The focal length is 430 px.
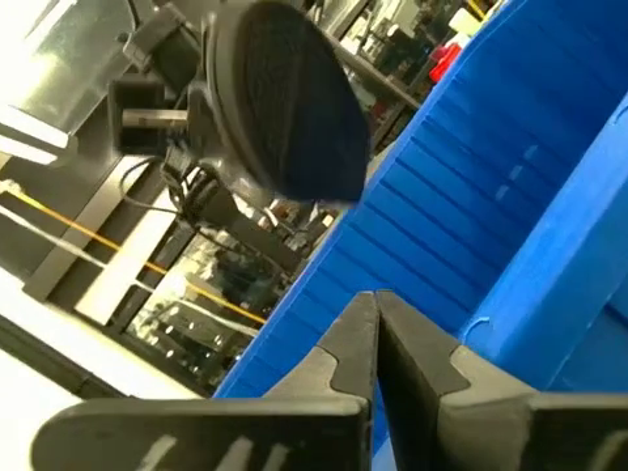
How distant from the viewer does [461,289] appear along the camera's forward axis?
52.2 cm

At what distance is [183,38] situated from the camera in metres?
0.350

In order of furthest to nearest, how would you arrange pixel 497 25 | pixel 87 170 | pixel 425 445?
1. pixel 87 170
2. pixel 497 25
3. pixel 425 445

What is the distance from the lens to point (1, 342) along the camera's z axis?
0.713m

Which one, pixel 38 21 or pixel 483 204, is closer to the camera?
pixel 483 204

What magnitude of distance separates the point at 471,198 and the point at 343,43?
11.788 feet

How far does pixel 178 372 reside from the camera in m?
3.527

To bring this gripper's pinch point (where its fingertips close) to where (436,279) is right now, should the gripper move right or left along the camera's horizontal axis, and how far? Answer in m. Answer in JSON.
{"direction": "right", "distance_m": 0.136}

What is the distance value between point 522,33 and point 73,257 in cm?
375.5

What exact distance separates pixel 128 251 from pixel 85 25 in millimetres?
1658

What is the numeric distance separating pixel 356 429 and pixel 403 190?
1.660 feet

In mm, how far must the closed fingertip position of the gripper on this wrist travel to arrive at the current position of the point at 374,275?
418

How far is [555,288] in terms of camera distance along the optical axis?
4.39 inches

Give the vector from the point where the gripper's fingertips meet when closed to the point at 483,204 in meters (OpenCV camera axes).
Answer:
(0.197, -0.057, 0.416)

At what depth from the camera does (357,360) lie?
6.8cm

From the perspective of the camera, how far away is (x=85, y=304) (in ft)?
11.583

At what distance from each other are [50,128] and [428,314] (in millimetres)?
2402

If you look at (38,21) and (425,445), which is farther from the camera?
(38,21)

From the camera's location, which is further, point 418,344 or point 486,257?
point 486,257

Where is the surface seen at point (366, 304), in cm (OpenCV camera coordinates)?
(1.2, 1.5, 9.5)

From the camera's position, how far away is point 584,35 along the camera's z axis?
0.427 metres

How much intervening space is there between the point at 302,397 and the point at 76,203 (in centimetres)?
394.9

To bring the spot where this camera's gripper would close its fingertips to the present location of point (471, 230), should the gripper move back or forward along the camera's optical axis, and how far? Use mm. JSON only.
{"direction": "forward", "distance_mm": 415}

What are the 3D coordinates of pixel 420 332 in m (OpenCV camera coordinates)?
(0.020, 0.018, 0.078)

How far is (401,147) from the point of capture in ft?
1.735

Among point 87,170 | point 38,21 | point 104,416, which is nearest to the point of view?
point 104,416

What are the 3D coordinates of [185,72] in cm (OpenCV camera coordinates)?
(-10.6, -13.5, 35.7)
